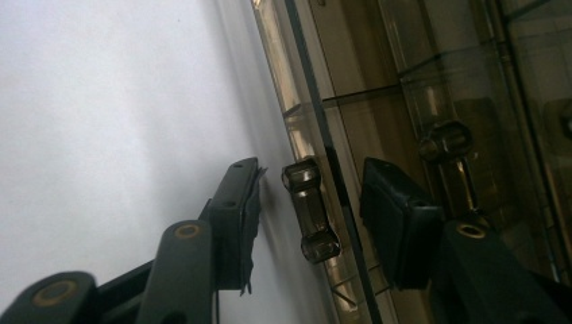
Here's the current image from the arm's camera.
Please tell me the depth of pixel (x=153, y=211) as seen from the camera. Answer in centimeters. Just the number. 10.1
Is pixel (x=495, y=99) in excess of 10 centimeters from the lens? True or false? false
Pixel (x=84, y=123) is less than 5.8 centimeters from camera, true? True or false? false
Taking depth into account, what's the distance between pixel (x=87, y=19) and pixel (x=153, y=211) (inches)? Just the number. 2.7
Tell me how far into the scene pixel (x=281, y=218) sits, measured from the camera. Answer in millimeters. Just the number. 117
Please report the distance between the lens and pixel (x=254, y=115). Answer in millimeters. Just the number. 116
